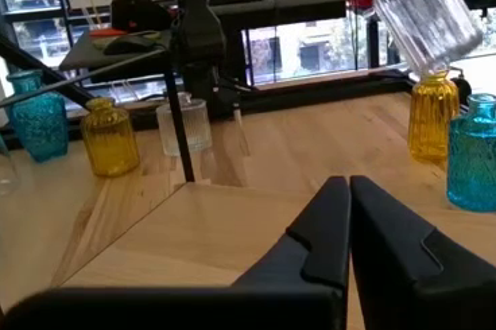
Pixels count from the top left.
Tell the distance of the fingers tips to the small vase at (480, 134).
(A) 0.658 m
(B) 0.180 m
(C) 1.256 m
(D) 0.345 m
D

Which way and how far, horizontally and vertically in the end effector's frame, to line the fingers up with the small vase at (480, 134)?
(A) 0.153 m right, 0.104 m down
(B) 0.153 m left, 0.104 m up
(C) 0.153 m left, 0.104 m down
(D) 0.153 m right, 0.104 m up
A

